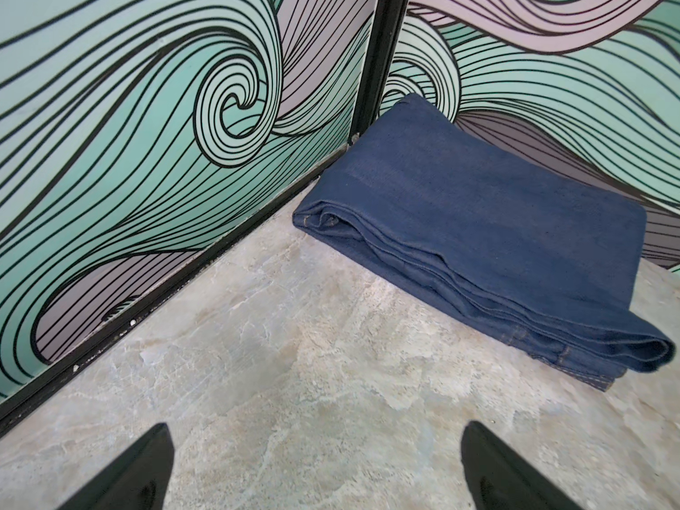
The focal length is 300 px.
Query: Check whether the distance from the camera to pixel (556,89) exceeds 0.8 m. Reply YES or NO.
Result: NO
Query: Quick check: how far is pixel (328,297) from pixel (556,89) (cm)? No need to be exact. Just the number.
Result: 37
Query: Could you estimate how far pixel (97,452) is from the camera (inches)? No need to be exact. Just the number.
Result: 6
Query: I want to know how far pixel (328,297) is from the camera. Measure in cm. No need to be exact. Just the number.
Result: 27
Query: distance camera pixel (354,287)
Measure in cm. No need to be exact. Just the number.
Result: 28
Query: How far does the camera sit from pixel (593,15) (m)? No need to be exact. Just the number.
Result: 0.34
